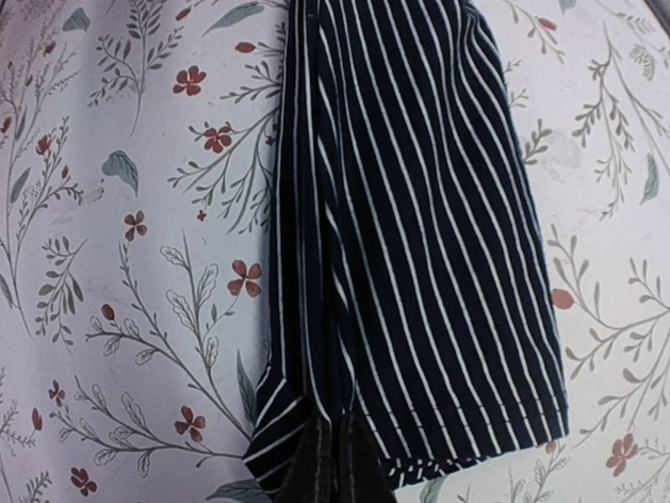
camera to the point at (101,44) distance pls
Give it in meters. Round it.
0.15 meters

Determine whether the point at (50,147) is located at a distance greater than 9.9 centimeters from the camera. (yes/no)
yes

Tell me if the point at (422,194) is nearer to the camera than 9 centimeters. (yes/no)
no

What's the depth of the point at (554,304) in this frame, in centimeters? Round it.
12 centimeters

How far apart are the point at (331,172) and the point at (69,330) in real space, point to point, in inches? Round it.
5 inches

